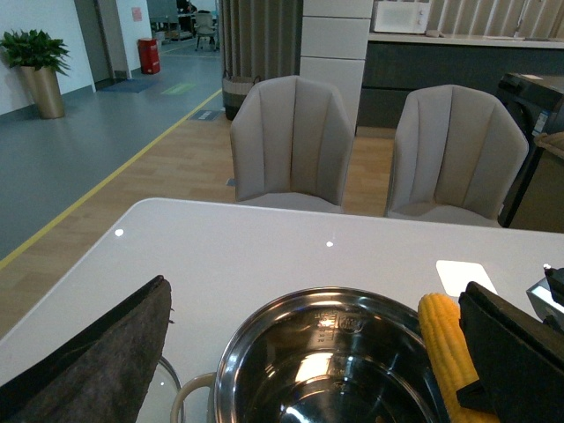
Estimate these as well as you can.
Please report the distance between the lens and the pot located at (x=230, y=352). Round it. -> 13 inches
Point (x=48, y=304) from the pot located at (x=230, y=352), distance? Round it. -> 16 inches
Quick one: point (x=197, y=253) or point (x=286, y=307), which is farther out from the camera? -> point (x=197, y=253)
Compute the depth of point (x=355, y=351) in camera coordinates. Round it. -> 16 inches
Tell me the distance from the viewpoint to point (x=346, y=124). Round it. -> 51 inches
